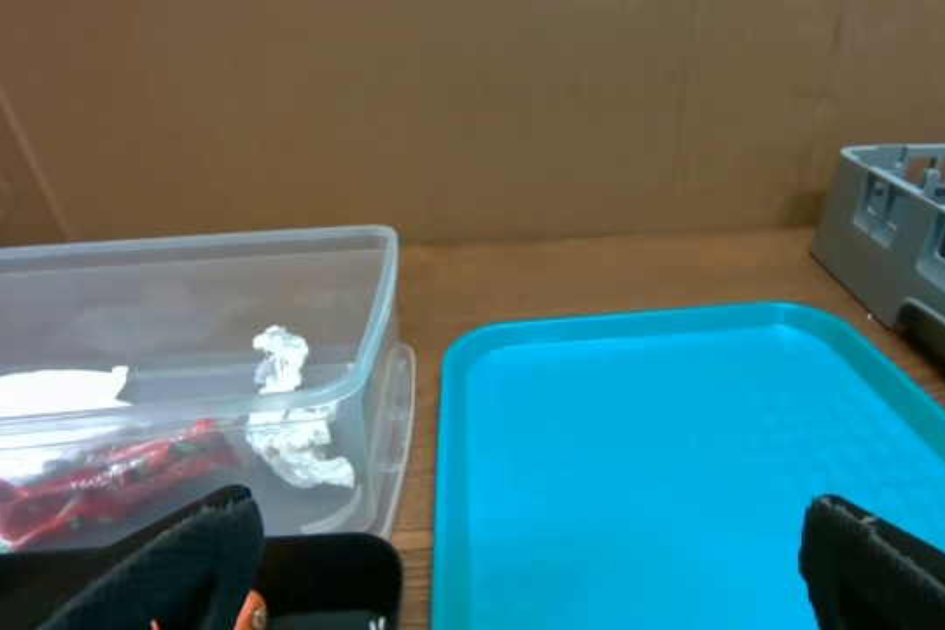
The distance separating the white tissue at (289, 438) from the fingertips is 18 cm.
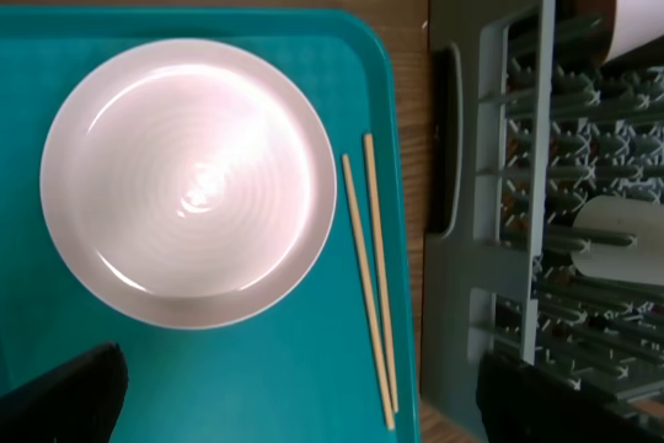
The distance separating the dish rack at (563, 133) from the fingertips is 38 cm.
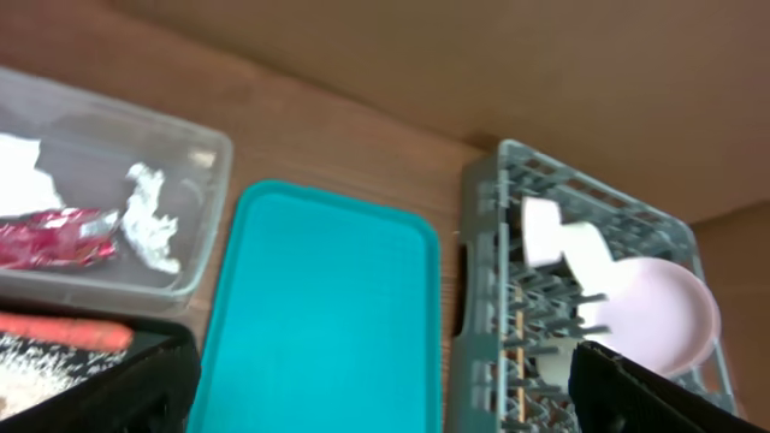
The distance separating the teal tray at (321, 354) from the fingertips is 43 cm.
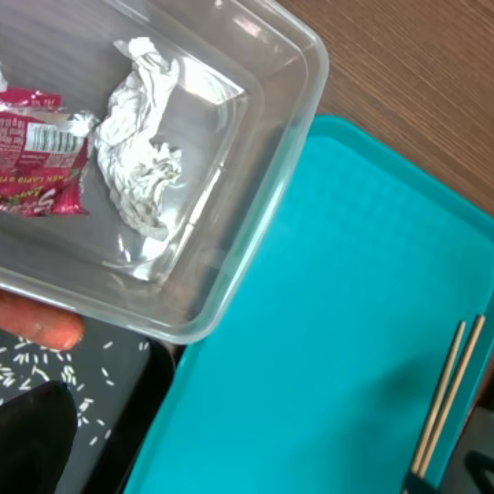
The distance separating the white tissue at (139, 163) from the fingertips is 23 cm.
